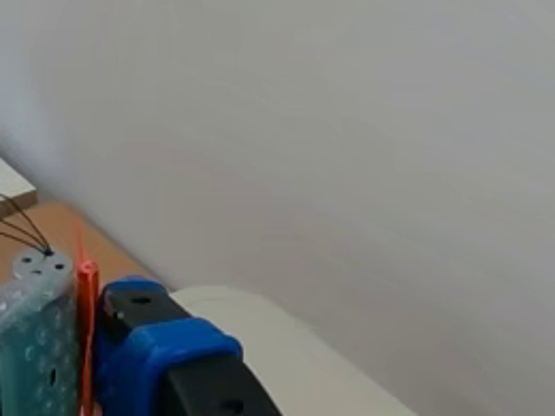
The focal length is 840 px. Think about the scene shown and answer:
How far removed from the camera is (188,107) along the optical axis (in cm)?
86.4

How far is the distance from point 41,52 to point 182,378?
3.332ft

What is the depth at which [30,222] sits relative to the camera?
106.3cm

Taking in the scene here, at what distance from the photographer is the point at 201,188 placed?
35.04 inches

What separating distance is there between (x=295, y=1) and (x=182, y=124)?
8.41 inches

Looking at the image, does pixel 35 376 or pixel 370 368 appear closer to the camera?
pixel 35 376

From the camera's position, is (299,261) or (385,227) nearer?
(385,227)

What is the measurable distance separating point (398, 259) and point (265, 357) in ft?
0.598

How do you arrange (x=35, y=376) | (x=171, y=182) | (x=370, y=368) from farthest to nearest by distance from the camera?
(x=171, y=182), (x=370, y=368), (x=35, y=376)

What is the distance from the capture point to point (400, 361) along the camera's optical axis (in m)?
0.753

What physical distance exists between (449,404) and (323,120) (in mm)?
266

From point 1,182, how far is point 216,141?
0.415m

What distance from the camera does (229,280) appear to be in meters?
0.902

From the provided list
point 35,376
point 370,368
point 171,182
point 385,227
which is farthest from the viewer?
point 171,182

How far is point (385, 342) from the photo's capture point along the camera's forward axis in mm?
759

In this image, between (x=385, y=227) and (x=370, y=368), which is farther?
(x=370, y=368)

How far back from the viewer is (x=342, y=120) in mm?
721

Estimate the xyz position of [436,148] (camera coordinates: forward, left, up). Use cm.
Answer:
(66.2, -11.9, 4.4)

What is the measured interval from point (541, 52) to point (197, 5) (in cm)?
35.0

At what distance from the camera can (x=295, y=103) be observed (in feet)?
2.480

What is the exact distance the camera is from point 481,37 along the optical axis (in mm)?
610

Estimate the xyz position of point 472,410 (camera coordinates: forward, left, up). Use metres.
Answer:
(0.709, -0.162, -0.170)

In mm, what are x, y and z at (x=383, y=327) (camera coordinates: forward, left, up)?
(756, -92, -107)
